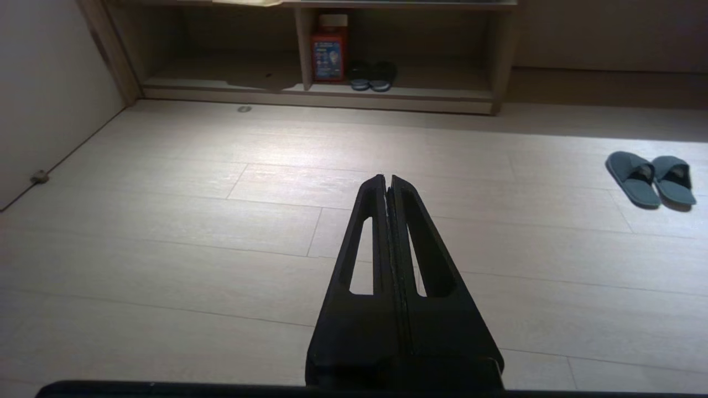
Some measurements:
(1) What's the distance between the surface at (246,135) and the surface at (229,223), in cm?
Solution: Approx. 49.5 centimetres.
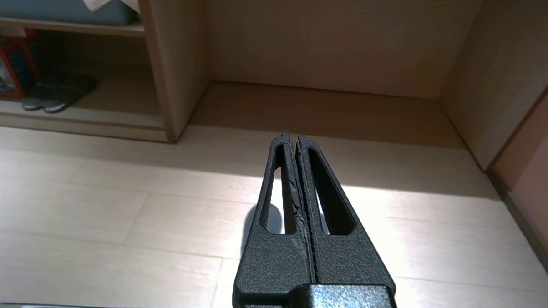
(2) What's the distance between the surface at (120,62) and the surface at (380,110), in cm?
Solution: Approx. 129.8 centimetres.
